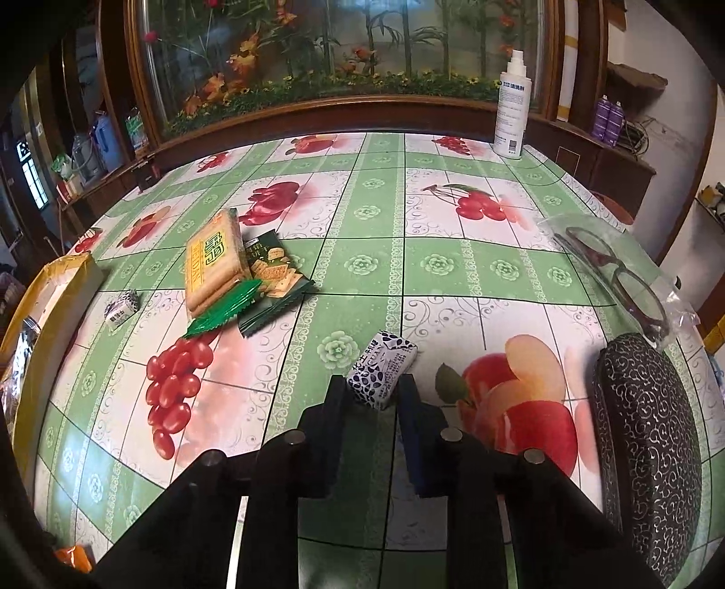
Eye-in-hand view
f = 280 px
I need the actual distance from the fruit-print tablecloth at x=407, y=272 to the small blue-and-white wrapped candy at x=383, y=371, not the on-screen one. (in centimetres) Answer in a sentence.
Between the fruit-print tablecloth at x=407, y=272 and the small blue-and-white wrapped candy at x=383, y=371, the distance is 8.1 centimetres.
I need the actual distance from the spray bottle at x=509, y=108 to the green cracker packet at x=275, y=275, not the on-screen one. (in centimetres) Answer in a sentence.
Between the spray bottle at x=509, y=108 and the green cracker packet at x=275, y=275, the distance is 37.1 centimetres.
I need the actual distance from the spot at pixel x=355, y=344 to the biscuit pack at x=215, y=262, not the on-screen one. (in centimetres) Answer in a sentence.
Between the spot at pixel x=355, y=344 and the biscuit pack at x=215, y=262, the distance is 10.2 centimetres.
